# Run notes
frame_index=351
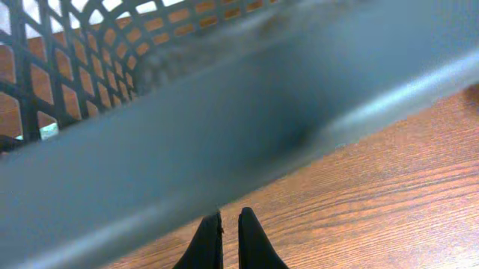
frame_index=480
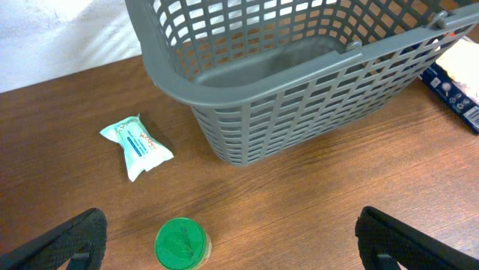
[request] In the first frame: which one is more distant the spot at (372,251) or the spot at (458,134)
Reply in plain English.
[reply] Between the spot at (458,134) and the spot at (372,251), the one that lies farther from the camera is the spot at (458,134).
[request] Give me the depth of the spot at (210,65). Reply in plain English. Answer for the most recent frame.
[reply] The photo places the spot at (210,65) at a depth of 0.518m.
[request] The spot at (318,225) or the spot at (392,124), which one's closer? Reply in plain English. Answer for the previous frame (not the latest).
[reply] Looking at the spot at (392,124) and the spot at (318,225), the camera sits closer to the spot at (318,225).
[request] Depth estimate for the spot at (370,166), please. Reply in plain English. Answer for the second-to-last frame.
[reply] The spot at (370,166) sits 0.304m from the camera.
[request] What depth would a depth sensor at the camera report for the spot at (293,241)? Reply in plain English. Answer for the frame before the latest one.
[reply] From where the picture was taken, the spot at (293,241) is about 0.275m away.
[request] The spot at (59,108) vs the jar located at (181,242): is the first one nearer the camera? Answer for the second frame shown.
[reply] no
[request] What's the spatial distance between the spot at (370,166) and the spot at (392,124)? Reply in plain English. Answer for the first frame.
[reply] Straight-line distance, the spot at (370,166) to the spot at (392,124): 0.070m.
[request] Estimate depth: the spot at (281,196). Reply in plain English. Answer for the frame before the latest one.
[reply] The spot at (281,196) lies at roughly 0.295m from the camera.
